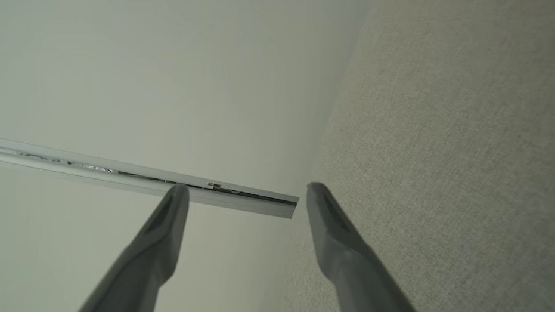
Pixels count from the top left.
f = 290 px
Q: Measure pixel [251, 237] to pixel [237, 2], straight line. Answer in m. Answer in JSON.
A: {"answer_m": 0.58}
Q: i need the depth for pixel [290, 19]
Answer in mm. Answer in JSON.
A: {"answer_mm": 623}
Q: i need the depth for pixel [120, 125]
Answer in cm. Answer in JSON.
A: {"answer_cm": 65}
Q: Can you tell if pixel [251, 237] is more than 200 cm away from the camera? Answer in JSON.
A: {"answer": false}
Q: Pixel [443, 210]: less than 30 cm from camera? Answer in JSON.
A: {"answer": true}
